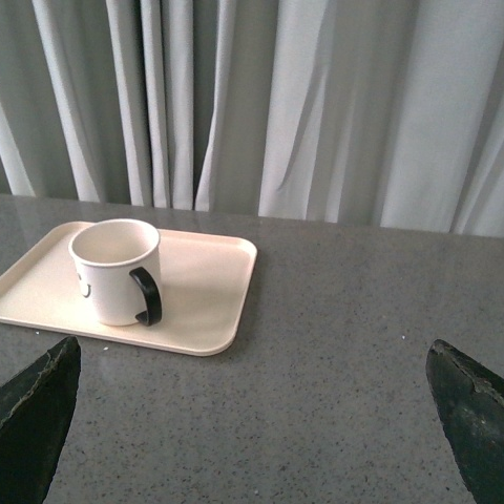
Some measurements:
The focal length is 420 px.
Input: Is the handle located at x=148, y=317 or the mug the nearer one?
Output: The handle.
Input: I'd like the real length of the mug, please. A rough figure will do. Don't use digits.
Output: Twelve centimetres.
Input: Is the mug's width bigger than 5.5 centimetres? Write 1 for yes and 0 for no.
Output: 1
